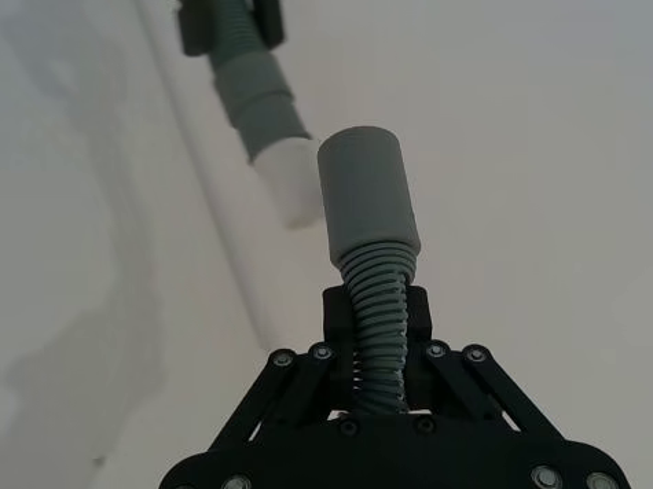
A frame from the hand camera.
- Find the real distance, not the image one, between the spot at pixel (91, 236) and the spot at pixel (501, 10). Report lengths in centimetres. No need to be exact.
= 35
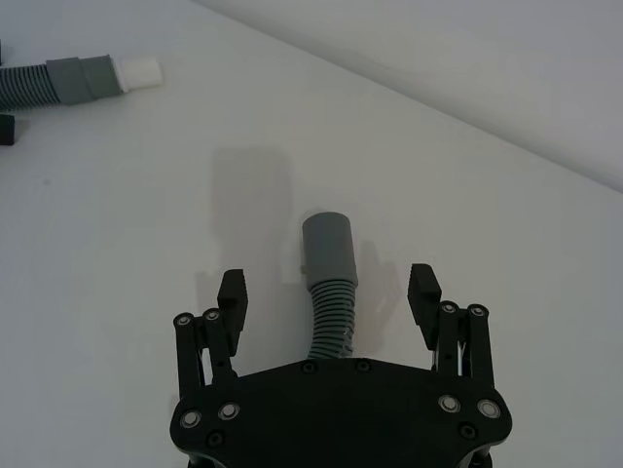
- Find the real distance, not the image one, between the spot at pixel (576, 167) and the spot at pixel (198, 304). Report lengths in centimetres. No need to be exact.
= 30
